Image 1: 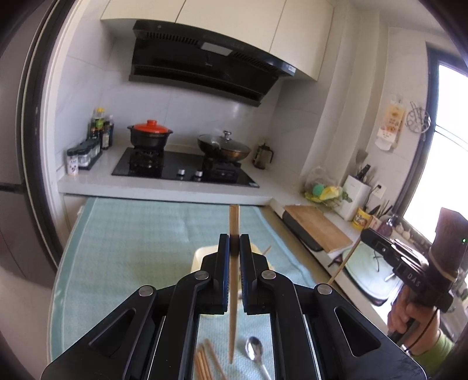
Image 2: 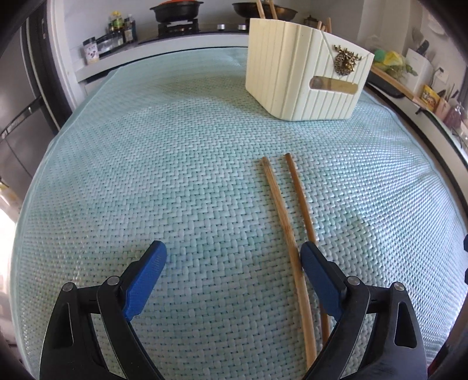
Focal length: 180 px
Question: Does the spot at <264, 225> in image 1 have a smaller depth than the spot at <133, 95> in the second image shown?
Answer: Nope

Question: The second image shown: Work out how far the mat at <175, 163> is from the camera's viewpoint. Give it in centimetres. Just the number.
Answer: 16.1

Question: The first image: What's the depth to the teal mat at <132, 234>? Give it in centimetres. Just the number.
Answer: 50.1

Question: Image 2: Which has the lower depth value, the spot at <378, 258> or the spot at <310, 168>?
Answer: spot at <378, 258>

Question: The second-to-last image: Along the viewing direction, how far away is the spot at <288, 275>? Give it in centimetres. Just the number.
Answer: 53.4

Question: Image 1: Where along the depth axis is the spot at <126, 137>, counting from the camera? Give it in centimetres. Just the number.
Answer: 100.5

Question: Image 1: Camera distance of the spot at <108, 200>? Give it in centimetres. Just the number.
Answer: 59.2

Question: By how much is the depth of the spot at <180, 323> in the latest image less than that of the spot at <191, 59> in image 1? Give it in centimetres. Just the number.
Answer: 68.8

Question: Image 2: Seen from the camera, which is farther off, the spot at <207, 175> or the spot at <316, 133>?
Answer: spot at <316, 133>

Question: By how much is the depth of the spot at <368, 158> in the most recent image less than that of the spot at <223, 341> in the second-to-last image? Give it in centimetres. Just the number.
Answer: 11.7

